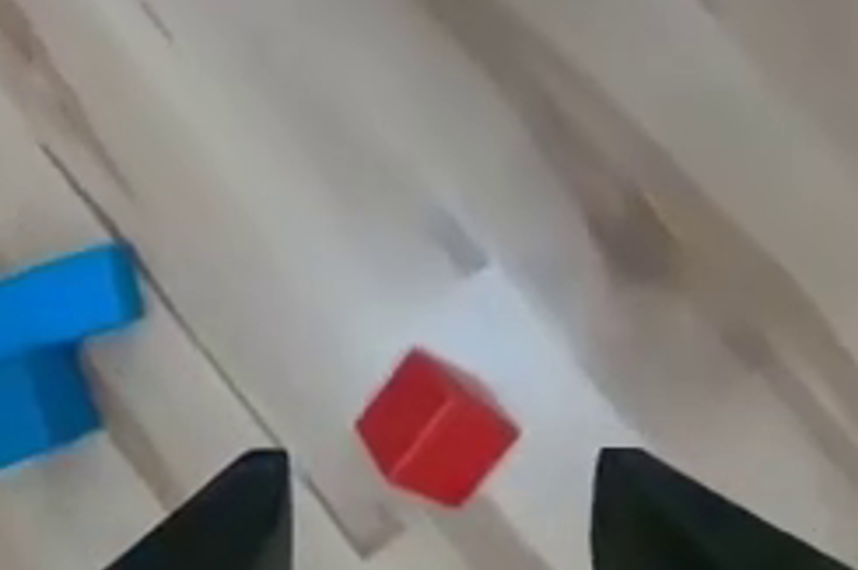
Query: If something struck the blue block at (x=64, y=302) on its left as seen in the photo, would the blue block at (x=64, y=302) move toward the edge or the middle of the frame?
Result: The middle.
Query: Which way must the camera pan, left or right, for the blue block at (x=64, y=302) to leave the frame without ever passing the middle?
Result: Right.
